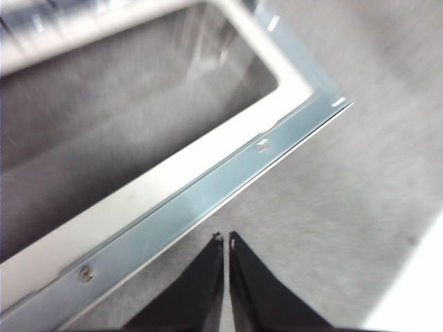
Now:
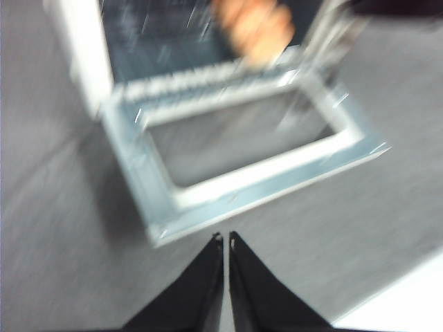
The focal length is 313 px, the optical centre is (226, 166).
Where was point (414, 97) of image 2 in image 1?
[363, 18]
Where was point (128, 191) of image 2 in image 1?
out of view
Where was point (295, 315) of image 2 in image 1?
on the gripper
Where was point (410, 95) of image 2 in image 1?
[357, 17]
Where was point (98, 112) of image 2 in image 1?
out of view
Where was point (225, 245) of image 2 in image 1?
on the gripper
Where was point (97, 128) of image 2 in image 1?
out of view
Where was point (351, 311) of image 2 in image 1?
out of view
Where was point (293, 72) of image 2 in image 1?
out of view
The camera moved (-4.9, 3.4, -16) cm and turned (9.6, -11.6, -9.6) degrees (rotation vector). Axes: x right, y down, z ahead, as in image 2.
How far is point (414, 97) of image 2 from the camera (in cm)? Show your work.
In image 1: (363, 18)
Lens distortion: small
With the camera's turn undone = (363, 18) rotated by (-9.6, 11.6, 9.6) degrees = (456, 95)
Parallax in x = 456 − 414 = 42 px
Pixels from centre = 456 − 226 = 230 px
Depth = (focal length × move right − pixels from centre × move ahead) / parallax = (313 × (-4.9) − 230 × (-16)) / 42 = (-1533.7 − (-3680)) / 42 = 2146.3 / 42 = 51.1 cm
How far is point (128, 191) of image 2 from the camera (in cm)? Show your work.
In image 1: out of view, so can't triangulate
Depth by eye ≈ 33.7 cm
